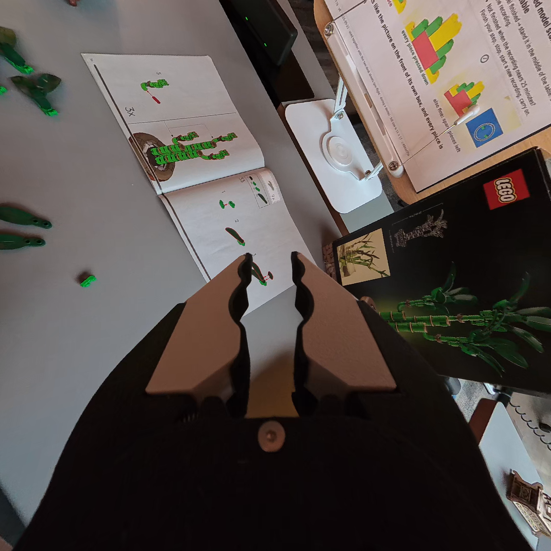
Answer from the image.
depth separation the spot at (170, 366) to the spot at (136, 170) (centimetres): 22.4
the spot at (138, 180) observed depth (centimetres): 29.2
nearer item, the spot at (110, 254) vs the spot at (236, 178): spot at (110, 254)
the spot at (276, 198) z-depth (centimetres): 37.6
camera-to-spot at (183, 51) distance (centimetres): 35.4
